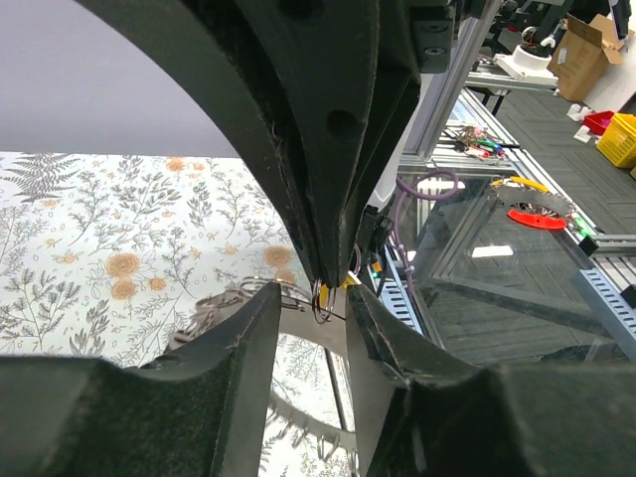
| the point at column 48, row 294 depth | 45.1 cm |
| farther from lens, the point at column 208, row 178 or the point at column 180, row 66 | the point at column 208, row 178 |
| distance from camera to the point at column 544, row 45 | 118.4 cm |
